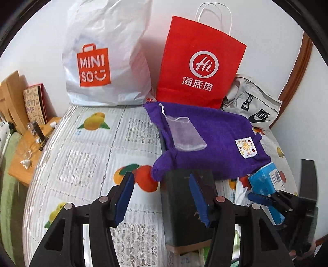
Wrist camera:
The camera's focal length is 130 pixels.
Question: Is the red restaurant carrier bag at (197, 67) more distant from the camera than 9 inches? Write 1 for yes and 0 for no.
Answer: 1

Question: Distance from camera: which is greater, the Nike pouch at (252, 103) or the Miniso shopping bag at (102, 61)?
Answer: The Nike pouch

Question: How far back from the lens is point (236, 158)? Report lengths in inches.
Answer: 11.7 inches

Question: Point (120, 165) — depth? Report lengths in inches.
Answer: 9.1 inches

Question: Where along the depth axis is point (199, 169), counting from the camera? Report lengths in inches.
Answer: 7.4 inches

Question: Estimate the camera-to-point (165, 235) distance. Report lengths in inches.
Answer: 6.1 inches

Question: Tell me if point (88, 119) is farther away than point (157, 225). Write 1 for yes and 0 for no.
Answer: 1

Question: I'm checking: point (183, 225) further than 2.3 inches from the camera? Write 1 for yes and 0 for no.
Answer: 1

